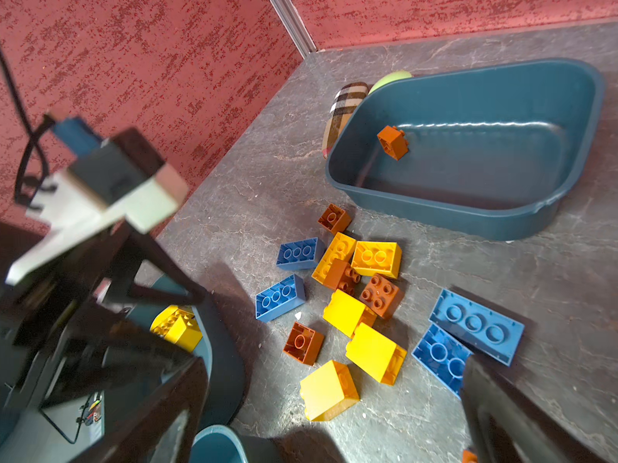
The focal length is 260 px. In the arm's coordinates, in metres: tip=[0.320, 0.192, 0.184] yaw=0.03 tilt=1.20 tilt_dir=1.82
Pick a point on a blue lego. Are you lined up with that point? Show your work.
Blue lego: pixel (483, 328)
Spot straight below the gripper: (432, 412)
Offset right in the image: about 0.056 m
Offset up in the image: about 0.050 m
Image right, in the arm's axes = (cos(yaw), sin(yaw)) = (cos(0.03), sin(0.03)) = (1.000, 0.030)
Image up, in the arm's axes = (-sin(yaw), cos(yaw)) = (-0.030, 1.000)
Move = offset right * image right + offset up * image up = 0.056 * (1.000, 0.030) + 0.050 * (-0.030, 1.000) = (0.054, 0.052) m
Target = tip + move = (0.320, 0.192) + (0.054, 0.052) = (0.374, 0.244) m
Distance to move = sqrt(0.054^2 + 0.052^2) = 0.075 m
Lined up (within 0.02 m)? 0.075 >= 0.02, so no
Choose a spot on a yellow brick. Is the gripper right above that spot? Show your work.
Yellow brick: pixel (374, 352)
Spot straight below the gripper: (432, 412)
Offset right in the image: about -0.032 m
Offset up in the image: about 0.040 m
Image right, in the arm's axes = (cos(yaw), sin(yaw)) = (cos(0.03), sin(0.03)) = (1.000, 0.030)
Image up, in the arm's axes = (-sin(yaw), cos(yaw)) = (-0.030, 1.000)
Move = offset right * image right + offset up * image up = -0.032 * (1.000, 0.030) + 0.040 * (-0.030, 1.000) = (-0.033, 0.039) m
Target = tip + move = (0.320, 0.192) + (-0.033, 0.039) = (0.287, 0.231) m
Distance to move = sqrt((-0.033)^2 + 0.039^2) = 0.051 m
Lined up (within 0.02 m)? 0.051 >= 0.02, so no
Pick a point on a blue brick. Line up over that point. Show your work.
Blue brick: pixel (439, 351)
Spot straight below the gripper: (432, 412)
Offset right in the image: about 0.018 m
Offset up in the image: about 0.037 m
Image right, in the arm's axes = (cos(yaw), sin(yaw)) = (cos(0.03), sin(0.03)) = (1.000, 0.030)
Image up, in the arm's axes = (-sin(yaw), cos(yaw)) = (-0.030, 1.000)
Move = offset right * image right + offset up * image up = 0.018 * (1.000, 0.030) + 0.037 * (-0.030, 1.000) = (0.017, 0.038) m
Target = tip + move = (0.320, 0.192) + (0.017, 0.038) = (0.337, 0.230) m
Distance to move = sqrt(0.017^2 + 0.038^2) = 0.042 m
Lined up before the move (within 0.02 m)? 0.042 >= 0.02, so no
